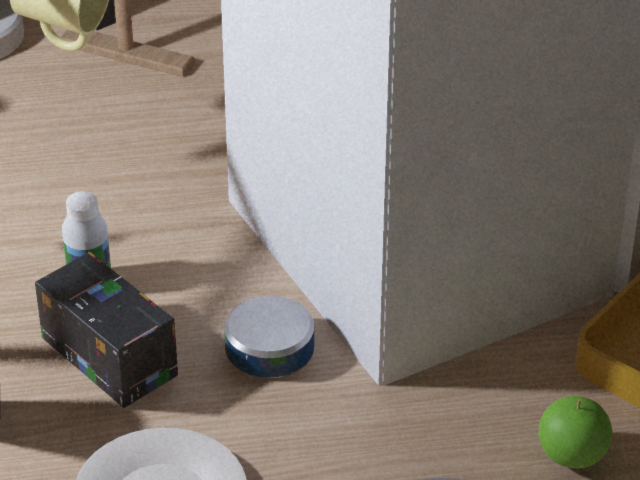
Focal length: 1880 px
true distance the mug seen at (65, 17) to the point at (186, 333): 0.34m
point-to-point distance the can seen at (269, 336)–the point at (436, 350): 0.16m
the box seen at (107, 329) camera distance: 1.71m
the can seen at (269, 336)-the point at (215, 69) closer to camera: the can seen at (269, 336)
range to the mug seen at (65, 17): 1.87m
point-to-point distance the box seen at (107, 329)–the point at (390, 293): 0.26m
